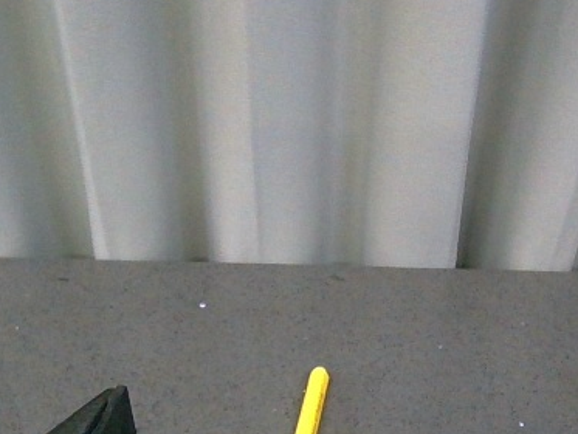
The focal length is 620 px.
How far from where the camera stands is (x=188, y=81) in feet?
1.98

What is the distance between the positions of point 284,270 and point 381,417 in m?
0.23

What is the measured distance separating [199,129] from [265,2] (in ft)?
0.46

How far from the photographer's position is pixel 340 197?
0.65 m

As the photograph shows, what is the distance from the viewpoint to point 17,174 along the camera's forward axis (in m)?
0.65

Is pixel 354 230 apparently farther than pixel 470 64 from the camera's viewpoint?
Yes

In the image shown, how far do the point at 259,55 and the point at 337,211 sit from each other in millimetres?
180

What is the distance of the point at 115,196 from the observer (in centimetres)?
63.6

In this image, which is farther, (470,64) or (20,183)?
(20,183)

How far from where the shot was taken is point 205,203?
65.6 cm

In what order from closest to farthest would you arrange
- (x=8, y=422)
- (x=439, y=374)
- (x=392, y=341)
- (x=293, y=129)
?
(x=8, y=422) < (x=439, y=374) < (x=392, y=341) < (x=293, y=129)

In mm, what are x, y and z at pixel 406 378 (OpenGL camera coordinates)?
(98, -134, -498)

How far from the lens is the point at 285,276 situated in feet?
2.12

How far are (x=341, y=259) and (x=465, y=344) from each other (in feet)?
0.61

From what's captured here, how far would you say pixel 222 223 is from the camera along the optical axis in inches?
25.69

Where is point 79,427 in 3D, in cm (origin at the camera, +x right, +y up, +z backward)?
(-2.9, -2.9, -8.5)

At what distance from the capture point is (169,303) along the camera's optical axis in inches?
23.67

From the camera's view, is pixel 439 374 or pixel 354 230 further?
pixel 354 230

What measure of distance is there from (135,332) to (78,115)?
0.677 feet

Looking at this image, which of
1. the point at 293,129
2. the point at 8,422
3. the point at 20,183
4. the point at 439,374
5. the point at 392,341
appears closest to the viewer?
the point at 8,422

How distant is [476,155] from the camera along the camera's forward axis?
61.9cm

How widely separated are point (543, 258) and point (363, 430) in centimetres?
32.2

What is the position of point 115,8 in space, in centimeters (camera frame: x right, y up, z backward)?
(-14.9, 17.8, -56.1)
